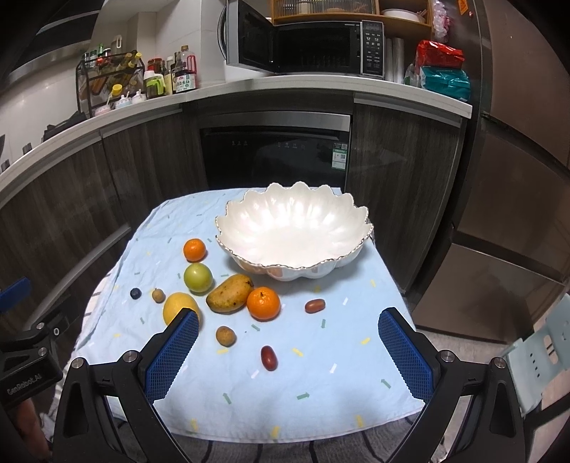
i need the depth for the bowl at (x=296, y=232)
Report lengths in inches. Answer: 18.0 inches
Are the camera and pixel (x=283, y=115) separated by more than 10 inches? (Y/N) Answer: Y
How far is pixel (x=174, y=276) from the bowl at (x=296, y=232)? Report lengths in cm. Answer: 26.0 centimeters
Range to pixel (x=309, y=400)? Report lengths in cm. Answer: 20.6 centimeters
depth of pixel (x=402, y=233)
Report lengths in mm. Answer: 673 millimeters
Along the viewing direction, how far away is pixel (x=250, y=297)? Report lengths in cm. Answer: 29.5 centimeters
